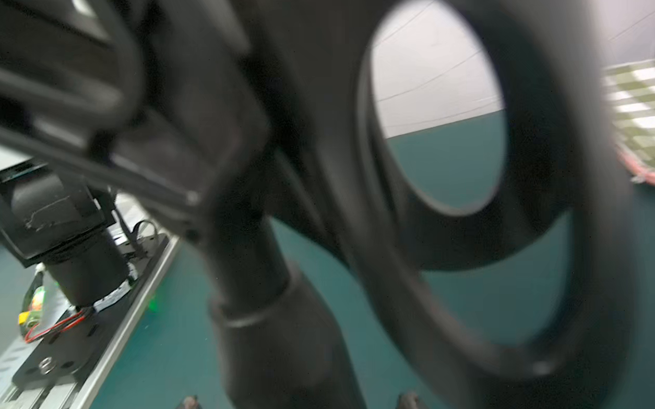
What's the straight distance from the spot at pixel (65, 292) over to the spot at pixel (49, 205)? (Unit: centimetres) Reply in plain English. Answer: Straight-line distance, the spot at pixel (65, 292) to the spot at pixel (49, 205): 9.3 cm.
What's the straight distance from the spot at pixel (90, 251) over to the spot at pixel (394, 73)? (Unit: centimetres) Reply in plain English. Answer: Straight-line distance, the spot at pixel (90, 251) to the spot at pixel (394, 73): 48.4 cm.
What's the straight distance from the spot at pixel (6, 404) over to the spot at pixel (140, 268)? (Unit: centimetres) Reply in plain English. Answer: Straight-line distance, the spot at pixel (6, 404) to the spot at pixel (140, 268): 15.6 cm.
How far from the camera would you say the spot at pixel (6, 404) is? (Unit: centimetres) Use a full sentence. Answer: The distance from the camera to the spot at pixel (6, 404) comes out to 25.4 cm.
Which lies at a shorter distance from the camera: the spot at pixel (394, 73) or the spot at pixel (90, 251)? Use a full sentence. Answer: Comparing the spot at pixel (394, 73) and the spot at pixel (90, 251), the smaller distance from the camera belongs to the spot at pixel (90, 251).
